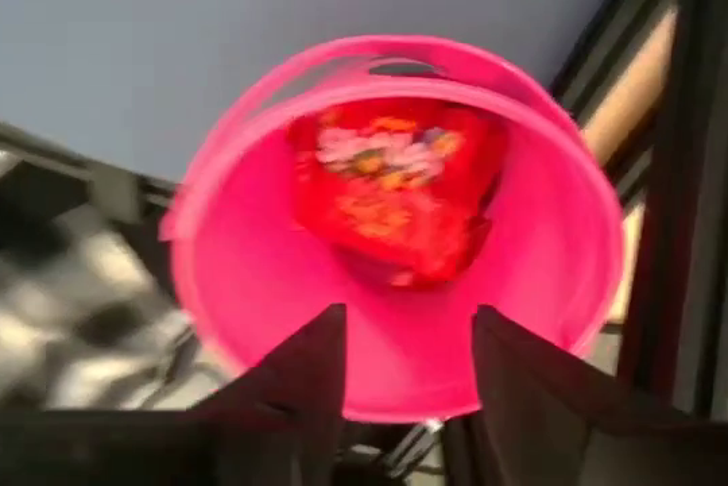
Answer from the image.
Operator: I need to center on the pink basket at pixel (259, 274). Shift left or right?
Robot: Left.
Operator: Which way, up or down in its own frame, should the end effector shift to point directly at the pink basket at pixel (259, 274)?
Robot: Down.
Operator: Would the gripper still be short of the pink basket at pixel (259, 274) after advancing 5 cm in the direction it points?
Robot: Yes.
